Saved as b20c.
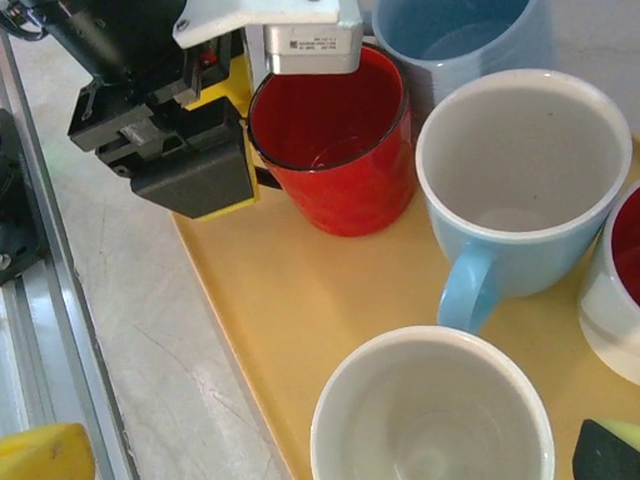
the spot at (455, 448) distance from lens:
24.2 centimeters
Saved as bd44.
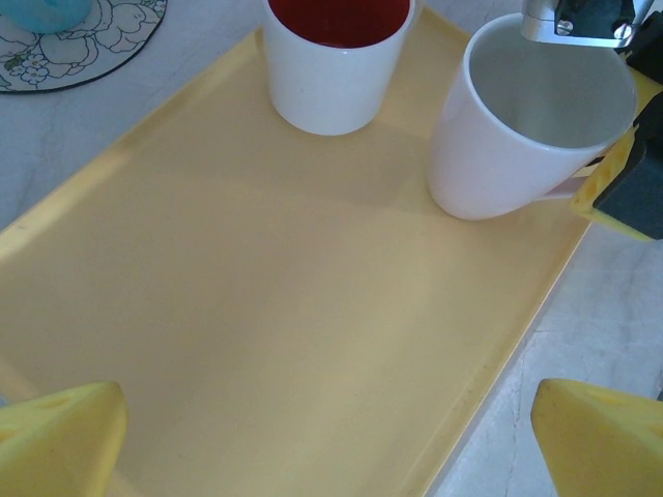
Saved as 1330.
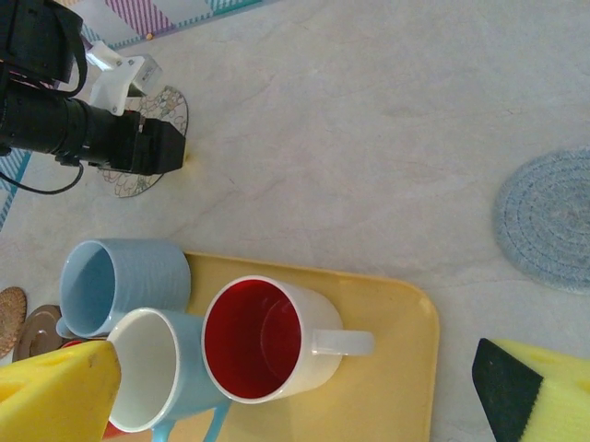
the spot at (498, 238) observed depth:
26.5 centimeters
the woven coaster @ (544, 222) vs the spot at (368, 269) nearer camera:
the woven coaster @ (544, 222)
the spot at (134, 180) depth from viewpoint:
50.0 centimeters
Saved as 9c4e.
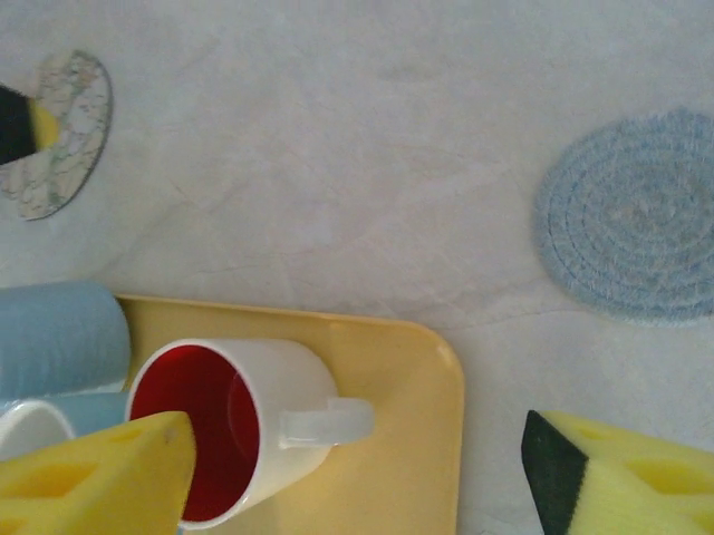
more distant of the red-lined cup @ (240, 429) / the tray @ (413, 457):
the red-lined cup
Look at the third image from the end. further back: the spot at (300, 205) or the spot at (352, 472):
the spot at (300, 205)
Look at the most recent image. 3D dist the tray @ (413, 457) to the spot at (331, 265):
12.1 centimeters
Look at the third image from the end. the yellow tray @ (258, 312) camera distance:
24.0 centimeters
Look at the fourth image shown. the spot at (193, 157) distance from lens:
34.5 centimeters
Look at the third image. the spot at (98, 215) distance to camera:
51.9 centimeters
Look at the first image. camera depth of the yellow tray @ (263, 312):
31.7 centimeters
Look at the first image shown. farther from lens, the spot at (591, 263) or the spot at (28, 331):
the spot at (28, 331)
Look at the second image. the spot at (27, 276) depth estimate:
23.4 centimeters
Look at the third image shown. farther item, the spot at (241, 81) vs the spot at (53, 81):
the spot at (241, 81)
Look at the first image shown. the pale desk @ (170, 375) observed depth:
31.9 centimeters
